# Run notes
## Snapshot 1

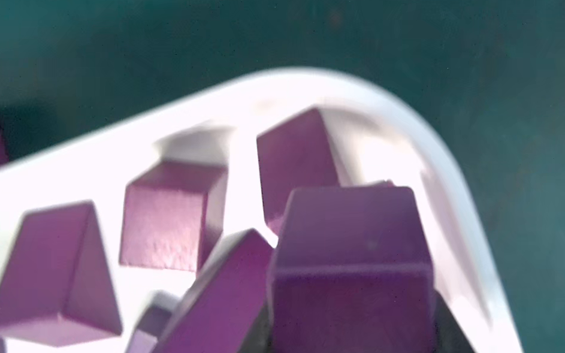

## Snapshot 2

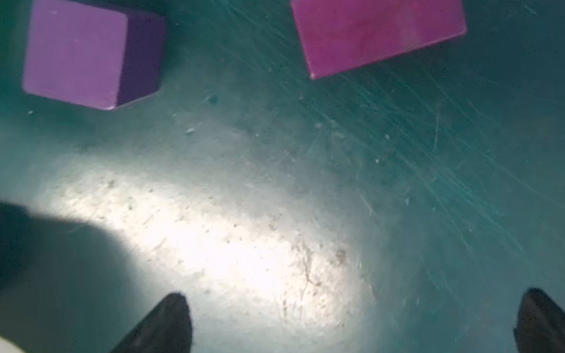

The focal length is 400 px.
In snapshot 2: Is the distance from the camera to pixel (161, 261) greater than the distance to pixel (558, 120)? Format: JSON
{"estimate": true}
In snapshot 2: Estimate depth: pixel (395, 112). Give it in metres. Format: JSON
{"estimate_m": 0.155}
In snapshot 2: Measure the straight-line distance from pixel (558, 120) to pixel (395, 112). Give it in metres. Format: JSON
{"estimate_m": 0.066}
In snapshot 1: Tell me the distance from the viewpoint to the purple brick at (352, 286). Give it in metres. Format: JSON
{"estimate_m": 0.076}
